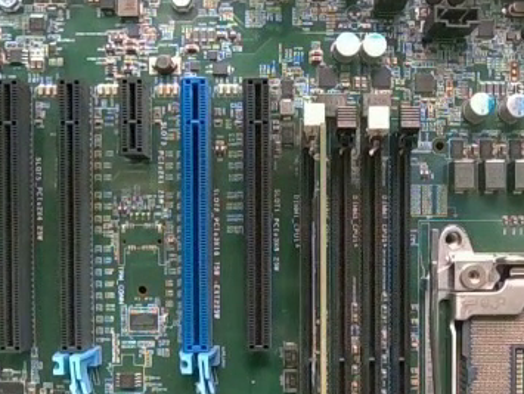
Looking through the camera, the spot at pixel (179, 44) is about 207 mm away.
The camera's distance to the spot at pixel (253, 92) comes out to 197 mm.
The distance between the lens and the spot at pixel (308, 359) is 196 mm.
